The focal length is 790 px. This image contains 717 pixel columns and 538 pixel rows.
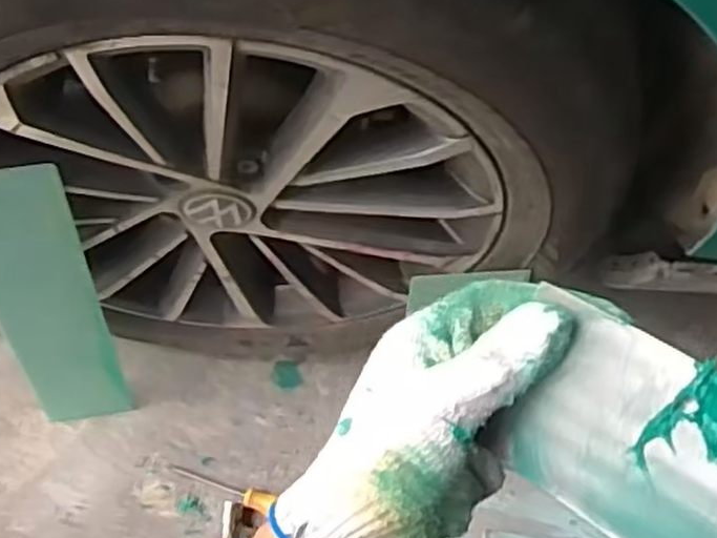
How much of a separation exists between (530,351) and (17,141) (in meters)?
0.426

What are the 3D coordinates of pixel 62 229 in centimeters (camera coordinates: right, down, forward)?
(-25.9, -3.6, 66.2)

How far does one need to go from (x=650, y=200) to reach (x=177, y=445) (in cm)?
55.9

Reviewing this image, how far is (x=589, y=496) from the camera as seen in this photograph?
317 millimetres

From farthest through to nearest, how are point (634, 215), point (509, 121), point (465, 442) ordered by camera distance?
point (634, 215) > point (509, 121) > point (465, 442)

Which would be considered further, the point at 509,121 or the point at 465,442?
the point at 509,121

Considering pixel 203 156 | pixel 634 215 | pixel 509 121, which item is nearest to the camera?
pixel 509 121

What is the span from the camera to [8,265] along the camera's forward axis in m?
0.687

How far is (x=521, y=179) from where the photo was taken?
0.606 meters

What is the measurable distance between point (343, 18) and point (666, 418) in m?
0.260

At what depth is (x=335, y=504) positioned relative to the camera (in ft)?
1.042

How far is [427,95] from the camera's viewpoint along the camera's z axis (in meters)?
0.525

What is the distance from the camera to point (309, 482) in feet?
1.083

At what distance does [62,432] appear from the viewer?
900mm

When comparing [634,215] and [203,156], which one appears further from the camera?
[634,215]

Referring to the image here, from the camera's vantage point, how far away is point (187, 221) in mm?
707

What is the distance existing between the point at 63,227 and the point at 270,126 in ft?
0.674

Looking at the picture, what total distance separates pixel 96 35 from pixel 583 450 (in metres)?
0.341

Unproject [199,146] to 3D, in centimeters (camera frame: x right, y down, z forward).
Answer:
(-12.6, -9.6, 61.8)

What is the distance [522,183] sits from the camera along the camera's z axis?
0.612 m

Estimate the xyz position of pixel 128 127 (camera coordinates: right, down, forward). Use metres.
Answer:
(-0.167, -0.102, 0.560)

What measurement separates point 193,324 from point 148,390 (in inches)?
4.65

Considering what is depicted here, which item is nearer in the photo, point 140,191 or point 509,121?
point 509,121
